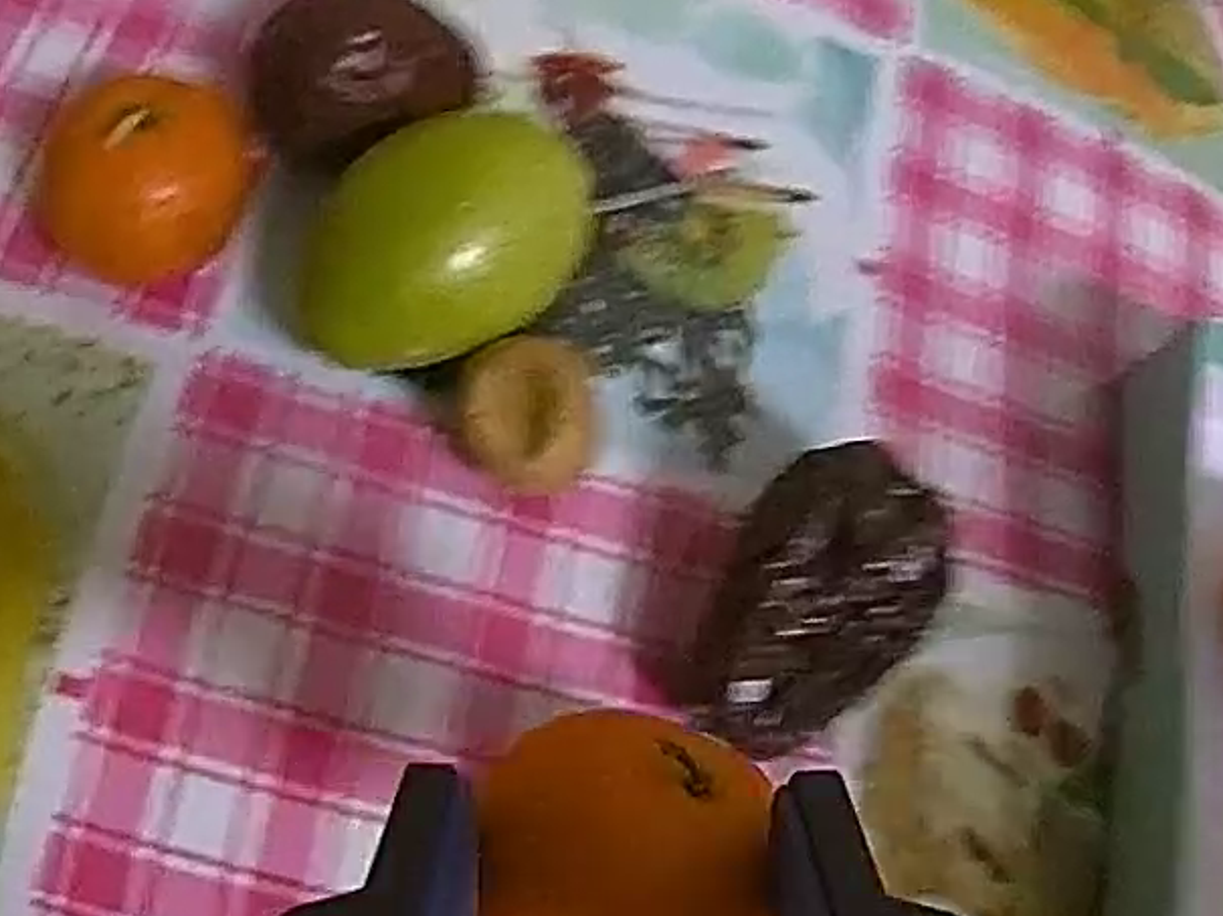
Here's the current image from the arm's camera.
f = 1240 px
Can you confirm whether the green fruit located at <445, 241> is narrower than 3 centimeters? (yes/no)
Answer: No
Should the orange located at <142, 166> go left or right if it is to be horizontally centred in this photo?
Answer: Right
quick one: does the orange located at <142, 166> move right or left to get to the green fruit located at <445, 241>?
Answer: Right
